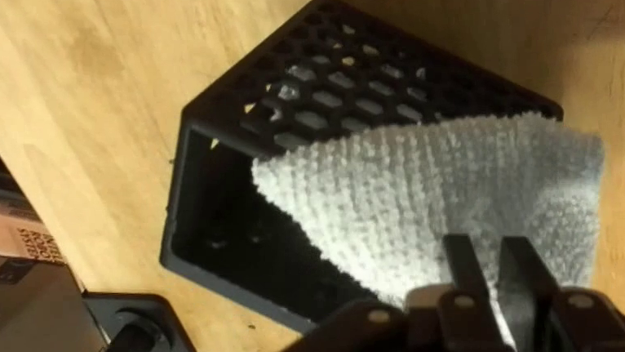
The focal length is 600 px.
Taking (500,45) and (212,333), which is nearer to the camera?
(500,45)

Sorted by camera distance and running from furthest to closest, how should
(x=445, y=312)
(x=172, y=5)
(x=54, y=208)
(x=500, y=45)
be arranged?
(x=54, y=208), (x=172, y=5), (x=500, y=45), (x=445, y=312)

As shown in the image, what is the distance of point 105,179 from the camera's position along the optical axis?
17.48 inches

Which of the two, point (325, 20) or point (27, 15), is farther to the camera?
point (27, 15)

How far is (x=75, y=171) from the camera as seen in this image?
0.45 meters

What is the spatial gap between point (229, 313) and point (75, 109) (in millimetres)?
189

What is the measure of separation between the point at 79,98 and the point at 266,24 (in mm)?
153

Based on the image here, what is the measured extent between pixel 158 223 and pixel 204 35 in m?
0.16

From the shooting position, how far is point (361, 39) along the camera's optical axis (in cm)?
27.5

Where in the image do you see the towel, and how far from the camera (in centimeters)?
(417, 198), 16.8 centimeters

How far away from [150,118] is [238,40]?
0.303 ft

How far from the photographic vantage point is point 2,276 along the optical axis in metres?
1.15

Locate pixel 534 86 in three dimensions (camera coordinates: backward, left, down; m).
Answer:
(-0.289, -0.110, -0.044)

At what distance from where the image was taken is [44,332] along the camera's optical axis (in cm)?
109.9

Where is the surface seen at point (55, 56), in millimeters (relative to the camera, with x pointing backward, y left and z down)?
(-395, 158, -74)

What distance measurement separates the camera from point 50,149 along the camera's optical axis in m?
0.45

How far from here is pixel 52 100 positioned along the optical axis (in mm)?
419

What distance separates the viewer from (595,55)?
0.27m
